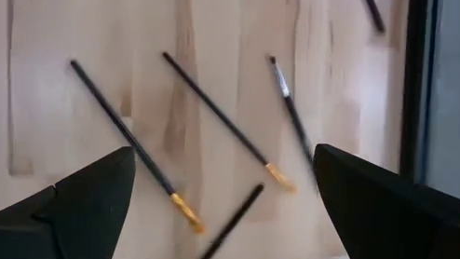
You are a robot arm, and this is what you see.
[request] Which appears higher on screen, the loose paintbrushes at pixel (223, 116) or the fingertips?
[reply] The loose paintbrushes at pixel (223, 116).
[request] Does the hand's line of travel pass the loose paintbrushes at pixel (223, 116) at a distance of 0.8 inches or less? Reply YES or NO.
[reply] NO.
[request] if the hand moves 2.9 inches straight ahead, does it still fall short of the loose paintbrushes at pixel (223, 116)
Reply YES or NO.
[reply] YES.
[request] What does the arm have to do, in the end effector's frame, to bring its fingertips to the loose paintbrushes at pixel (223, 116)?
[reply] 0.3 inches to the right, 1.6 inches down, 6.0 inches forward.
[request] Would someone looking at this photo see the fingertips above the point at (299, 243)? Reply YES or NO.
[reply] YES.
